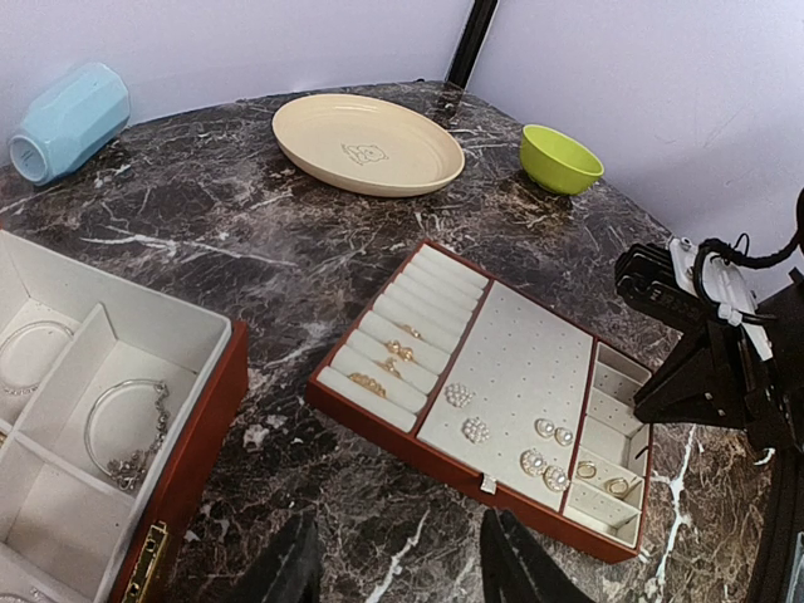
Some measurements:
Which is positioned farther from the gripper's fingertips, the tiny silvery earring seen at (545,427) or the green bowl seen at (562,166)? The green bowl.
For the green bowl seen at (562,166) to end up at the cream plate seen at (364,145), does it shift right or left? Left.
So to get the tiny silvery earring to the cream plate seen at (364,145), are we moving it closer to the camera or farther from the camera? Farther.
